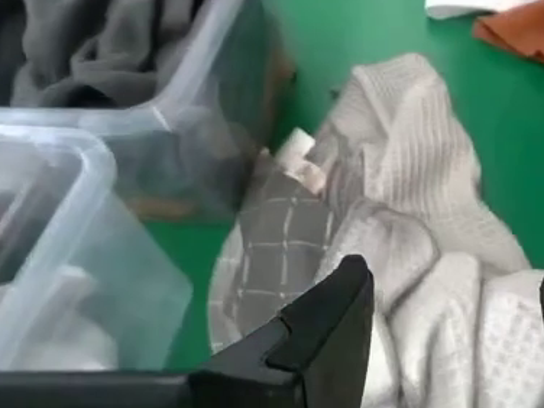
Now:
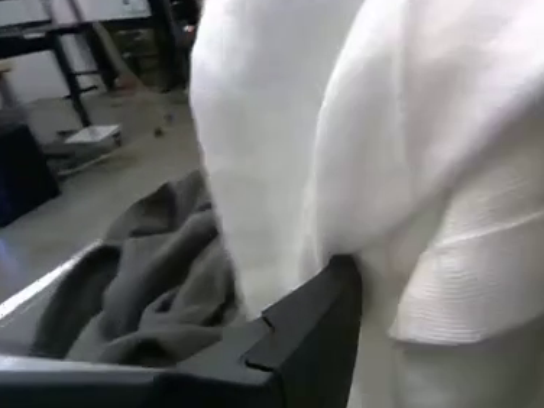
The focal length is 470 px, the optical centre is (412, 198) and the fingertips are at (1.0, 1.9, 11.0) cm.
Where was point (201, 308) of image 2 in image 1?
[130, 56]
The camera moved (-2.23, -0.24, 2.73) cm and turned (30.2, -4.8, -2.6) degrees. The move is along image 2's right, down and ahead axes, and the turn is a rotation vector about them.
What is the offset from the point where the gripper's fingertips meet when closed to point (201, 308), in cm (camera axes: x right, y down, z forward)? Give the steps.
Same point in image 1: (130, 56)
Lens distortion: small, but there's too little parallax to triangulate reliably
Depth ≈ 31.1 cm
Right of the camera = (x − centre x) × depth ÷ focal length = (201 − 412) × 31.1 ÷ 470 = -14.0 cm
Down from the camera = (y − centre y) × depth ÷ focal length = (308 − 198) × 31.1 ÷ 470 = 7.3 cm
From the fingertips = (right, down, depth) − fingertips = (-14.0, 7.3, 31.1) − (1.0, 1.9, 11.0) = (-15.0, 5.4, 20.1) cm
Would closing now pinch that exact spot? no
